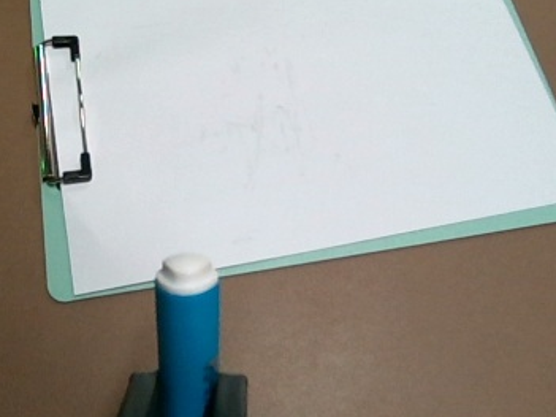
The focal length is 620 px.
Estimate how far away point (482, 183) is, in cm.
35.0
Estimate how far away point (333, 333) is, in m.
0.313
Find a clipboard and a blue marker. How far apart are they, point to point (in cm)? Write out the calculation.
Clipboard: pixel (268, 105), depth: about 36.2 cm
Blue marker: pixel (187, 292), depth: about 14.6 cm
Gap across the image: about 8.1 cm
Depth gap = 36.2 - 14.6 = 21.6 cm
Straight-line distance = sqrt(gap across the image^2 + depth gap^2) = sqrt(8.1^2 + 21.6^2) = 23.1 cm
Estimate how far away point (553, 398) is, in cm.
30.6
